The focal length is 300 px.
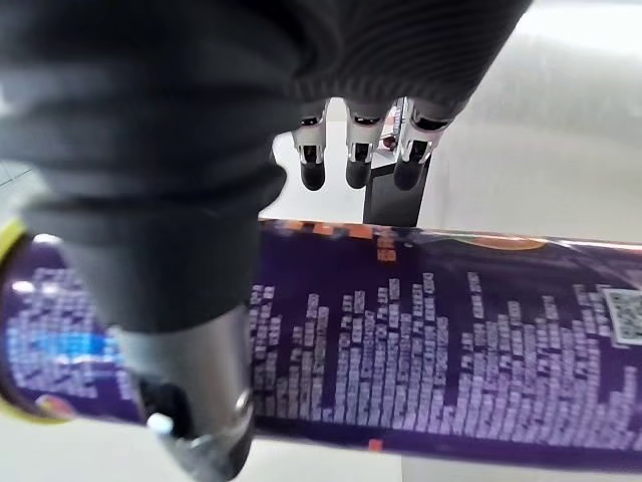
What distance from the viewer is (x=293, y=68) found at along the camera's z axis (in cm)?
5.5

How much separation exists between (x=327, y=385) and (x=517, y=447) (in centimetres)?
5.2

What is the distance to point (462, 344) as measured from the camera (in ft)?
0.265

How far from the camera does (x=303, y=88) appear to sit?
0.226 ft

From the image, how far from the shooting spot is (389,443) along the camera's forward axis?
3.20 inches

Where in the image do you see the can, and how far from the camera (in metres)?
(451, 363), 0.080 metres

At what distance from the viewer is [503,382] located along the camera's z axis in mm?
78

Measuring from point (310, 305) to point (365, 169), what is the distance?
0.142 meters

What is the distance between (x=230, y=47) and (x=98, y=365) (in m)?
0.086

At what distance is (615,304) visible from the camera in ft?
0.275

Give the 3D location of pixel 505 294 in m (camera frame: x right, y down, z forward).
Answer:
(0.054, 0.012, 0.086)

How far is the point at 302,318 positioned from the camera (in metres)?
0.083

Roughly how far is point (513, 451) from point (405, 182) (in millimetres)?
143

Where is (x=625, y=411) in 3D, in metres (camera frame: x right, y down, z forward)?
(0.082, 0.041, 0.077)

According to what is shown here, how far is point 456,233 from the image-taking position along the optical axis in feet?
0.297
